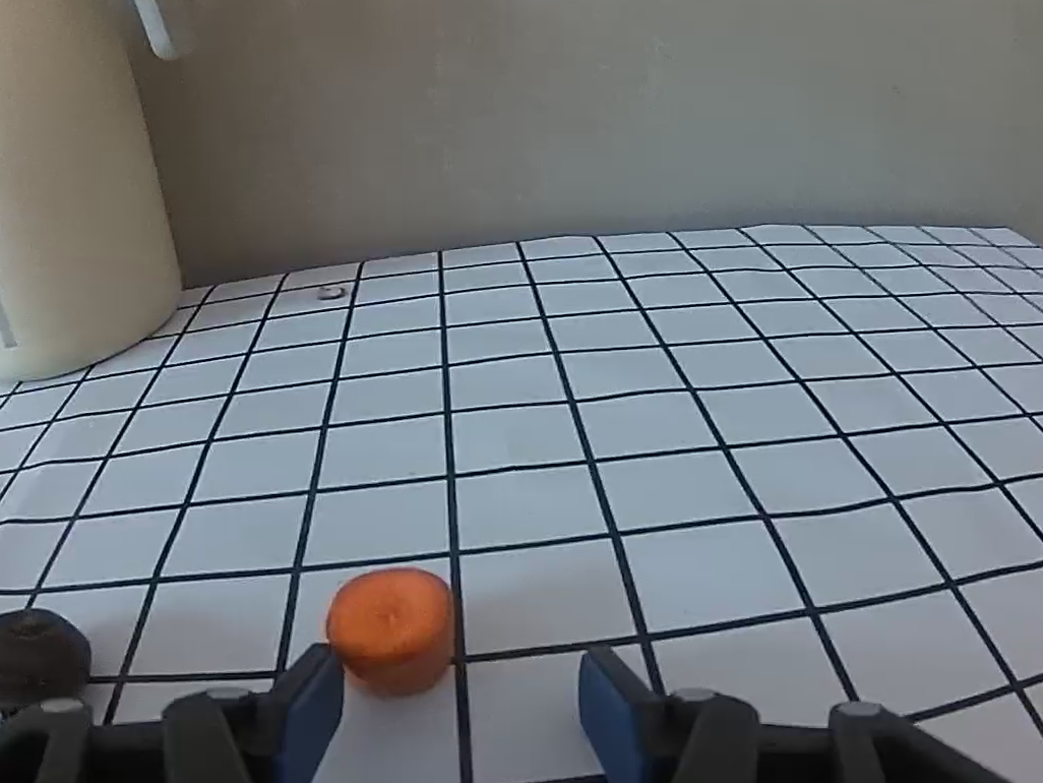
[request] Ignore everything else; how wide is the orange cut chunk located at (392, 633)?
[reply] 0.027 m
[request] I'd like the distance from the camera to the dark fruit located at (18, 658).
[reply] 0.162 m
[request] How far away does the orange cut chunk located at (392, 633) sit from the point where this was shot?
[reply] 0.151 m
